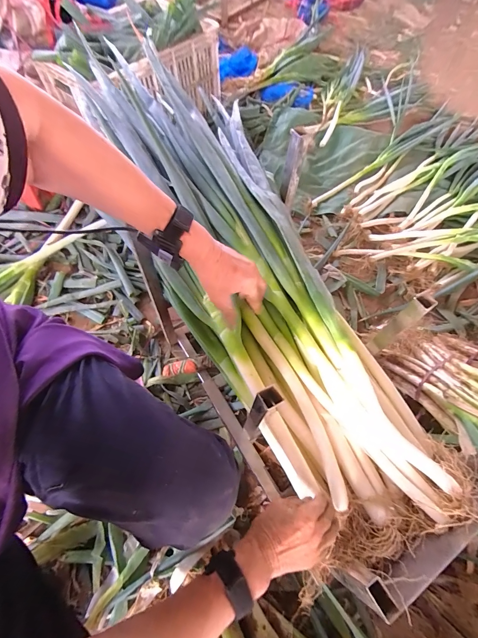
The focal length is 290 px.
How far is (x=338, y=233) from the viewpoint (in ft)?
3.46

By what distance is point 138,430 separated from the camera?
288 mm

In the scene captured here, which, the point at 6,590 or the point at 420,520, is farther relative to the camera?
the point at 420,520

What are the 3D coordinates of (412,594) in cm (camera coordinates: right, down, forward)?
(20.9, 33.3, 29.7)

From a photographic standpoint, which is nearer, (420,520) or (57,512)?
(420,520)

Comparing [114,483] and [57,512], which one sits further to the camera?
[57,512]

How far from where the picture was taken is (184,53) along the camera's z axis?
1.04 meters

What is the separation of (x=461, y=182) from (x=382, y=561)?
1.32 m

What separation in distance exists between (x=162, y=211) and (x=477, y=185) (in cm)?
131.2

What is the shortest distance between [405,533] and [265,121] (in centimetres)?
145.2

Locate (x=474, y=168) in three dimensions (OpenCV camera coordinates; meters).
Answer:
(0.940, -0.581, 1.193)

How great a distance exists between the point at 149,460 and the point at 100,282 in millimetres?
775

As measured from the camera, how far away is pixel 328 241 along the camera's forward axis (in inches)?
41.37

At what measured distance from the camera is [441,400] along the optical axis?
63.4 centimetres

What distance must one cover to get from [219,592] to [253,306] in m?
0.36

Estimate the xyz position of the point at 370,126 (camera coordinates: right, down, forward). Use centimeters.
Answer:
(57.8, -81.9, 135.0)

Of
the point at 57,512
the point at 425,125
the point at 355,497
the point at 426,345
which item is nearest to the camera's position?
the point at 355,497

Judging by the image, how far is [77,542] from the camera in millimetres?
558

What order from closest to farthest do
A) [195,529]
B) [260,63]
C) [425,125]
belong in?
[195,529]
[425,125]
[260,63]

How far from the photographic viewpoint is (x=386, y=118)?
4.495ft

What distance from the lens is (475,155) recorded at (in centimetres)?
117.7

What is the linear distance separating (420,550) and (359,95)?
5.694 feet

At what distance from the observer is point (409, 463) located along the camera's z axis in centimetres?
41.1
